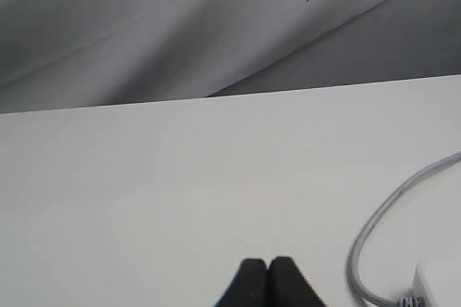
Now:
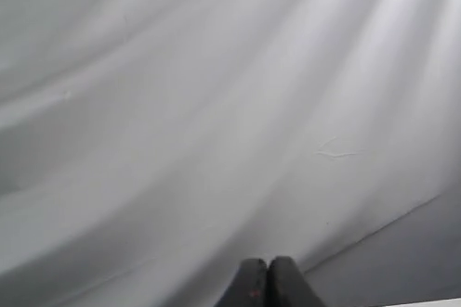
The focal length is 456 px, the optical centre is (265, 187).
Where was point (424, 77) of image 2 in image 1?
out of view
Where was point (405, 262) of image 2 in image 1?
[390, 52]
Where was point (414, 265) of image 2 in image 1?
[398, 57]
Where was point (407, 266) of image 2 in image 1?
[391, 58]
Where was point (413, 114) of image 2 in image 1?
out of view
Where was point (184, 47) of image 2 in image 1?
out of view
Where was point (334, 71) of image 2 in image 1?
out of view
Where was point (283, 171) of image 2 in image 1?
out of view
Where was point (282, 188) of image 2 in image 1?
out of view
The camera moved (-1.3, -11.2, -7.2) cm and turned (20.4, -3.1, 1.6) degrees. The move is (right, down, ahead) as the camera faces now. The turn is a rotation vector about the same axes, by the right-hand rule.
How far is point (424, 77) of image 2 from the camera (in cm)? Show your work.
Match in image 1: out of view, so can't triangulate
Estimated depth ≈ 95.9 cm
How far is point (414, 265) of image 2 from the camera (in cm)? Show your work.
Match in image 1: (398, 57)
Lens distortion: small
Without the rotation = (398, 57) rotated by (-20.4, 3.1, -1.6) degrees = (419, 218)
Shift in y = 218 − 265 = -47 px
Pixels from centre = 218 − 187 = 31 px
Depth = (focal length × move down − pixels from centre × move ahead) ÷ shift = (456 × (-11.2) − 31 × (-7.2)) ÷ (-47) = (-5107.2 − (-223.2)) ÷ (-47) = -4884 ÷ (-47) = 103.9 cm
